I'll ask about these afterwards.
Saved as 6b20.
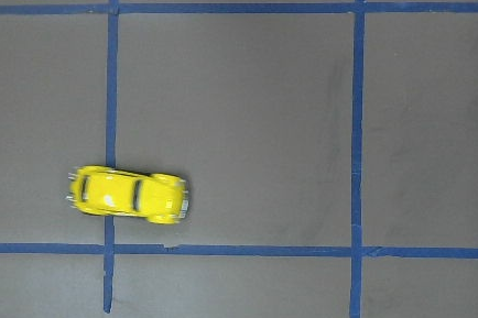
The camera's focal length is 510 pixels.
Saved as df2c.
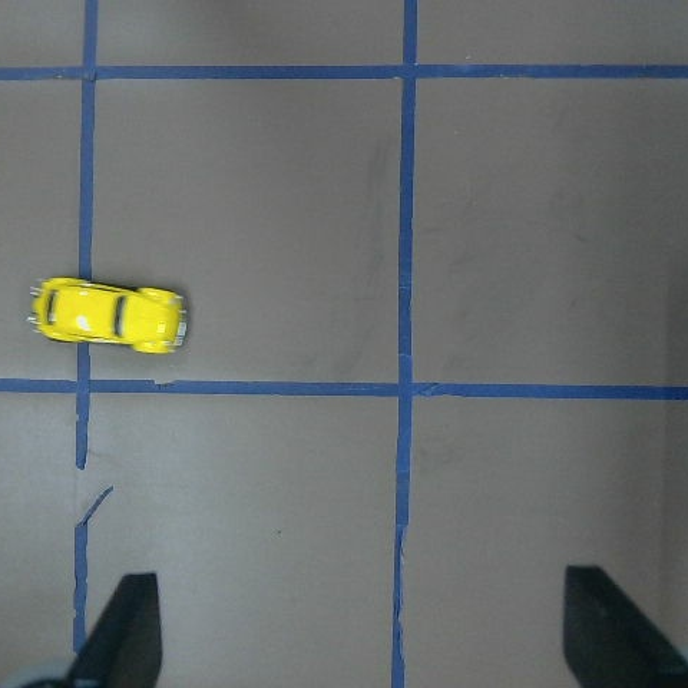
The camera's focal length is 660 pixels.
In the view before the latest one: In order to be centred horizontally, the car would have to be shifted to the right.
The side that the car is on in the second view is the left.
